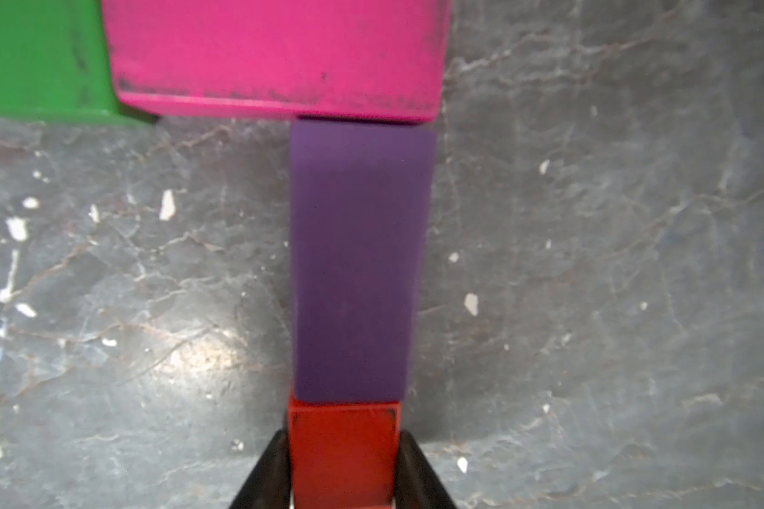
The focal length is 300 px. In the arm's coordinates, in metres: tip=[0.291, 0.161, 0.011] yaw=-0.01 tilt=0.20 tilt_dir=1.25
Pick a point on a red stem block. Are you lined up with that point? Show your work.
Red stem block: pixel (342, 464)
Spot straight below the gripper: (349, 444)
Error right in the picture ~ -0.003 m
Error up in the picture ~ 0.007 m (measured in the arm's xy plane; from this camera angle, the point appears below the landing spot)
Picture right, in the arm's axes = (cos(yaw), sin(yaw)) = (cos(-0.01), sin(-0.01)) = (1.000, -0.010)
Picture up, in the arm's axes = (-sin(yaw), cos(yaw)) = (0.010, 1.000)
Move = error right * picture right + error up * picture up = -0.003 * (1.000, -0.010) + 0.007 * (0.010, 1.000) = (-0.003, 0.007) m
Goal = tip + move = (0.291, 0.161) + (-0.003, 0.007) = (0.288, 0.168) m
Length of the move = sqrt((-0.003)**2 + 0.007**2) = 0.008 m
Lined up (within 0.02 m)? 0.008 < 0.02, so yes
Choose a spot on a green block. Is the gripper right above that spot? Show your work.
Green block: pixel (23, 57)
Spot straight below the gripper: (349, 444)
Error right in the picture ~ -0.058 m
Error up in the picture ~ 0.093 m
Picture right, in the arm's axes = (cos(yaw), sin(yaw)) = (cos(-0.01), sin(-0.01)) = (1.000, -0.010)
Picture up, in the arm's axes = (-sin(yaw), cos(yaw)) = (0.010, 1.000)
Move = error right * picture right + error up * picture up = -0.058 * (1.000, -0.010) + 0.093 * (0.010, 1.000) = (-0.057, 0.094) m
Goal = tip + move = (0.291, 0.161) + (-0.057, 0.094) = (0.234, 0.255) m
Length of the move = sqrt((-0.057)**2 + 0.094**2) = 0.110 m
Lined up (within 0.02 m)? 0.110 >= 0.02, so no
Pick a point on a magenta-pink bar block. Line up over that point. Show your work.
Magenta-pink bar block: pixel (277, 52)
Spot straight below the gripper: (349, 444)
Error right in the picture ~ -0.015 m
Error up in the picture ~ 0.095 m
Picture right, in the arm's axes = (cos(yaw), sin(yaw)) = (cos(-0.01), sin(-0.01)) = (1.000, -0.010)
Picture up, in the arm's axes = (-sin(yaw), cos(yaw)) = (0.010, 1.000)
Move = error right * picture right + error up * picture up = -0.015 * (1.000, -0.010) + 0.095 * (0.010, 1.000) = (-0.014, 0.095) m
Goal = tip + move = (0.291, 0.161) + (-0.014, 0.095) = (0.277, 0.256) m
Length of the move = sqrt((-0.014)**2 + 0.095**2) = 0.096 m
Lined up already (within 0.02 m)? 0.096 >= 0.02, so no
